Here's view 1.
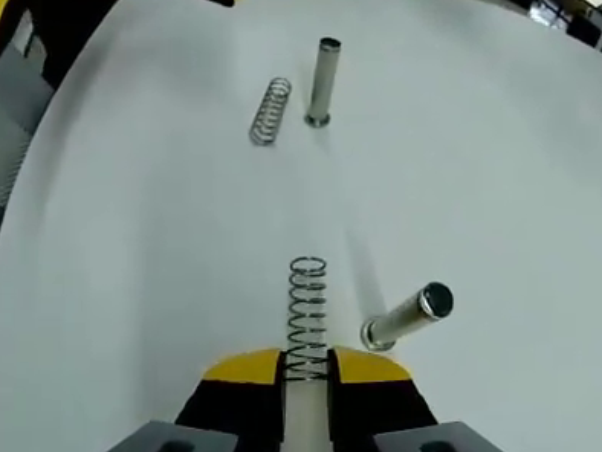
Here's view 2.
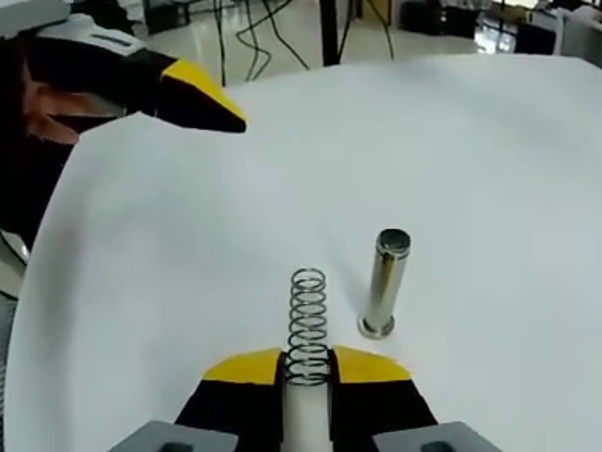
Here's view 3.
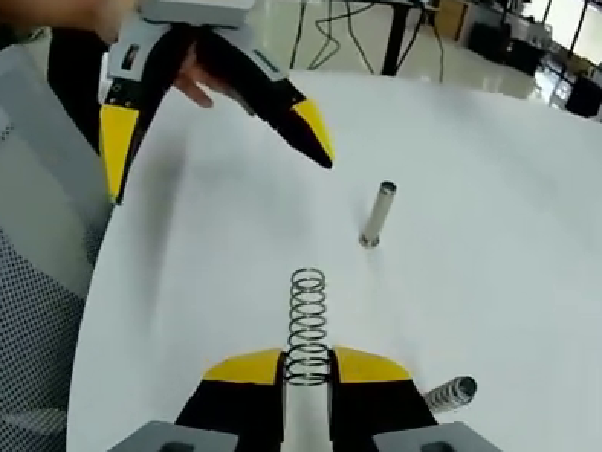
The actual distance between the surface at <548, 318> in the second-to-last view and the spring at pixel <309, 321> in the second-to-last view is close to 0.129 m.
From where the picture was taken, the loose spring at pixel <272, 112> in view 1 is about 0.198 m away.
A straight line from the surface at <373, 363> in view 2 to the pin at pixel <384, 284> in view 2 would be 0.030 m long.
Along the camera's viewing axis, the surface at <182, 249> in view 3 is 0.234 m out.
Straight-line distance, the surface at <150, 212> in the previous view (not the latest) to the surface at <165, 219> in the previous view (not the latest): 0.018 m.
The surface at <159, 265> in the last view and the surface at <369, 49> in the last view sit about 2.998 m from each other.
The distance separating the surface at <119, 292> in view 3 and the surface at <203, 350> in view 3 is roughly 0.077 m.
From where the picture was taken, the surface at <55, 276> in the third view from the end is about 0.134 m away.
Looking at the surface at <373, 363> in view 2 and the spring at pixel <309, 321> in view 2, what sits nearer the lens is the surface at <373, 363> in view 2.
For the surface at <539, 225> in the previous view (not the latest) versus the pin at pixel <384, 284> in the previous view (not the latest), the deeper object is the surface at <539, 225> in the previous view (not the latest).
